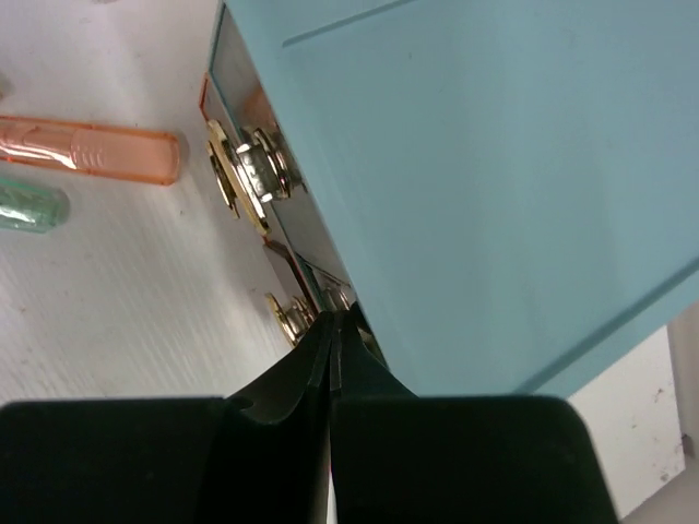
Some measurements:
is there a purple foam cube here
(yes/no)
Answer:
No
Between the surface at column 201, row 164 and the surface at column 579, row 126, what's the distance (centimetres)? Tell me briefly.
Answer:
Approximately 19 cm.
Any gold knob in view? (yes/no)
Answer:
Yes
